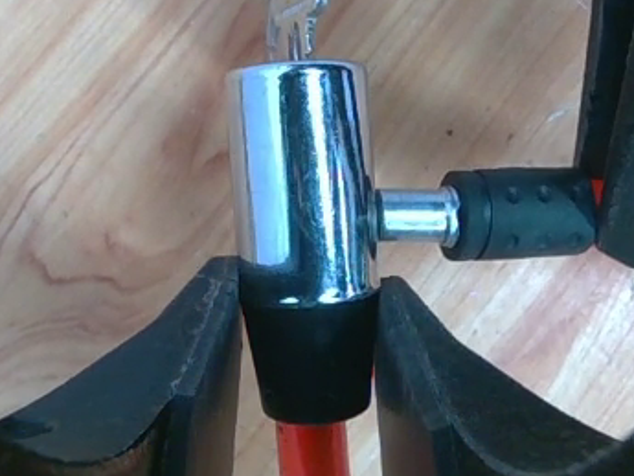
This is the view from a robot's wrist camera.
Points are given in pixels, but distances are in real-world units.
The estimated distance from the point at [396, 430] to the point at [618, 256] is 6.7 centimeters.
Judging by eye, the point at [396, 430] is 10.0 centimeters from the camera.
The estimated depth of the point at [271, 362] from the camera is 13.4 centimeters.
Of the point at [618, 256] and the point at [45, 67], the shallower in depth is the point at [618, 256].
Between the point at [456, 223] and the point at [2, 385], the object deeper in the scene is the point at [2, 385].
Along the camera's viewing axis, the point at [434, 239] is 14.2 centimeters out.
